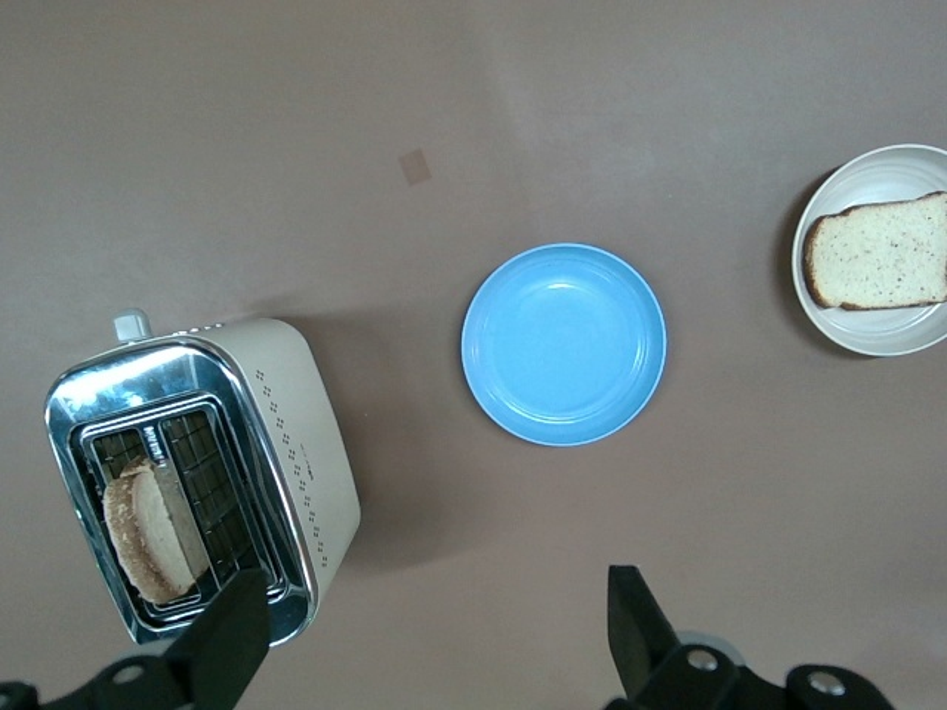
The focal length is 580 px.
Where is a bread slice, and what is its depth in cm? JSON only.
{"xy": [873, 255], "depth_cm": 54.8}
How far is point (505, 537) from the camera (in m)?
0.61
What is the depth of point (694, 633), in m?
0.62
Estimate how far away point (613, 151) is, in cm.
55.0
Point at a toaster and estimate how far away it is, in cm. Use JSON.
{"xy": [222, 403], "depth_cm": 40.5}
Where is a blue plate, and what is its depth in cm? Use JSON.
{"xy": [564, 340], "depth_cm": 56.9}
